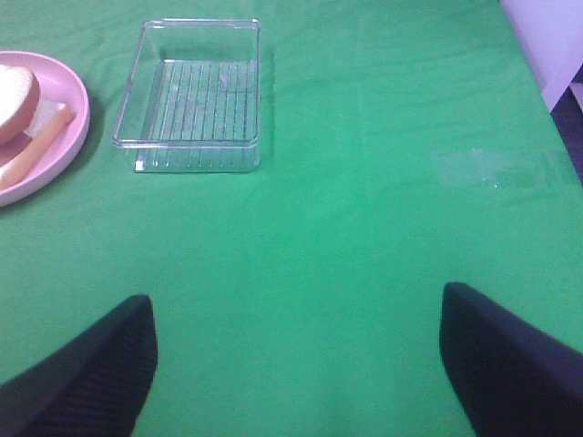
**Which one is farther, camera-wise: the spot at pixel x=305, y=382 or the spot at pixel x=86, y=217?**
The spot at pixel x=86, y=217

**If you stretched a string from the spot at pixel x=60, y=120 straight to the spot at pixel x=306, y=177, how long would it be, in mm?**
256mm

**Which sits in front relative to the camera, the spot at pixel x=290, y=58 or the spot at pixel x=60, y=120?**
The spot at pixel x=60, y=120

**So is the spot at pixel x=101, y=131 further from the camera than 1000mm, would you say? Yes or no?**
No

**What's the depth to the spot at pixel x=306, y=177, in mm?**
450mm

**Give me the direct distance from the spot at pixel x=290, y=58 to the spot at pixel x=86, y=217. (in mm)**
299mm

**Distance from the spot at pixel x=305, y=382 to the spot at pixel x=101, y=131, in mm?**
324mm

